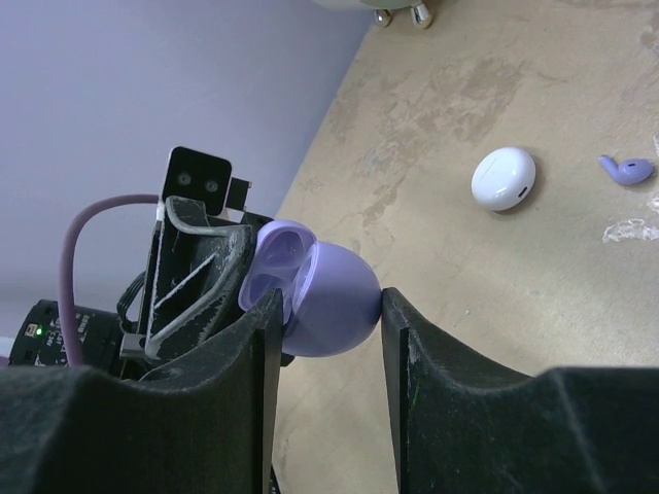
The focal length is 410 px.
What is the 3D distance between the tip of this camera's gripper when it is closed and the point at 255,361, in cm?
6.4

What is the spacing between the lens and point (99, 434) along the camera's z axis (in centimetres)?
3.7

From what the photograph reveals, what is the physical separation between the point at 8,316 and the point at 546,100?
823 mm

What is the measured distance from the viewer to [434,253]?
1.178 ft

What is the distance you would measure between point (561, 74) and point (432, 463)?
1.099ft

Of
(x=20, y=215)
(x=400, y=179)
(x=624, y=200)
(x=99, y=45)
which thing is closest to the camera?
(x=624, y=200)

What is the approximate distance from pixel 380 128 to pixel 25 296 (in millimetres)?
636

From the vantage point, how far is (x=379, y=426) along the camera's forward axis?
13.50 inches

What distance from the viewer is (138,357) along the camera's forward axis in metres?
0.19

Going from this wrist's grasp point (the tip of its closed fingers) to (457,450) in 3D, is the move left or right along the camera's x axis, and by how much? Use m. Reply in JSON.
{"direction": "right", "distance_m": 0.019}

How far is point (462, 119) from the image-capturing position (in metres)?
0.39

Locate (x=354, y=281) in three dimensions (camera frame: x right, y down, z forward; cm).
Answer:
(0.6, 1.0, 14.0)

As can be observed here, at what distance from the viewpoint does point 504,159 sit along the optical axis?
0.987 ft

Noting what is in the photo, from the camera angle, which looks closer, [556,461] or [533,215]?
[556,461]

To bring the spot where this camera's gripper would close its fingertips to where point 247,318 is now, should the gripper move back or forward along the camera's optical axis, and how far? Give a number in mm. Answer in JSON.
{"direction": "back", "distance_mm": 40}

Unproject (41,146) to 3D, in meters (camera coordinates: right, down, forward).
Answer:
(-0.441, -0.159, 0.597)

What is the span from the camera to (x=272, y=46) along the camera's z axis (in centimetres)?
65.4

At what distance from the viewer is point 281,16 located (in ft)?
2.11

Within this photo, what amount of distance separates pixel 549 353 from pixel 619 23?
0.24 metres

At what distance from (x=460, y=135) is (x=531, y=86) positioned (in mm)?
73

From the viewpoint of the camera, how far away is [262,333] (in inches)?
3.87

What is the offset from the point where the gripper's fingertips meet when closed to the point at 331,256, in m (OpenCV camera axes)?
(-0.001, -0.014, -0.008)

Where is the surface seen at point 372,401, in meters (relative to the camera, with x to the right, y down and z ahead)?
(0.032, 0.133, 0.360)

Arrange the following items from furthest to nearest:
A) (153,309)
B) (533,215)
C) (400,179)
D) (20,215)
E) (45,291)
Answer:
(45,291) → (20,215) → (400,179) → (533,215) → (153,309)

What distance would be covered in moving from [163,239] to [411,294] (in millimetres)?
226

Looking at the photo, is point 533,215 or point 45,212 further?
point 45,212

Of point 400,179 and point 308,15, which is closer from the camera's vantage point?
point 400,179
